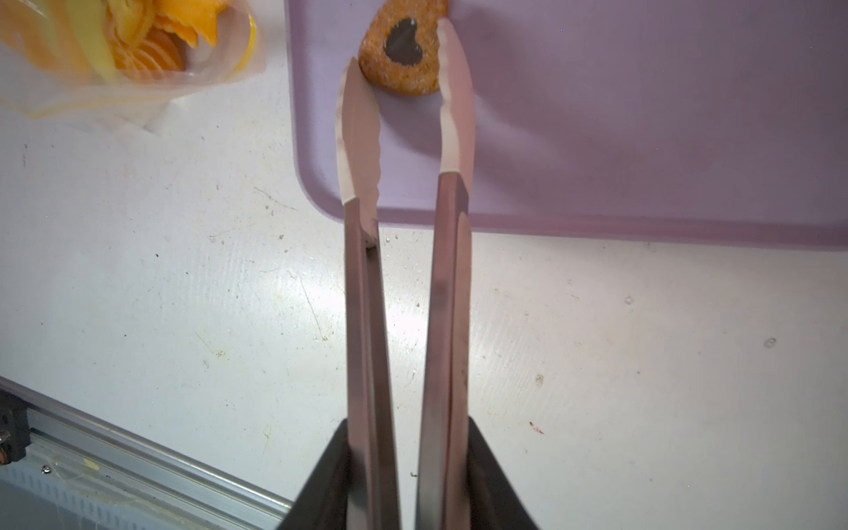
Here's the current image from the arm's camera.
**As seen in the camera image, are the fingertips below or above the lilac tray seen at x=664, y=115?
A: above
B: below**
B

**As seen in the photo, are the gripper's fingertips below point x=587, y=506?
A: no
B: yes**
A

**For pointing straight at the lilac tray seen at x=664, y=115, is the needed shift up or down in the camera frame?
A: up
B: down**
A

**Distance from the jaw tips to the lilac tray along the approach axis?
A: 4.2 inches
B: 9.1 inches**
A

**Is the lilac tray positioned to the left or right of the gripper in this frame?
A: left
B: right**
B

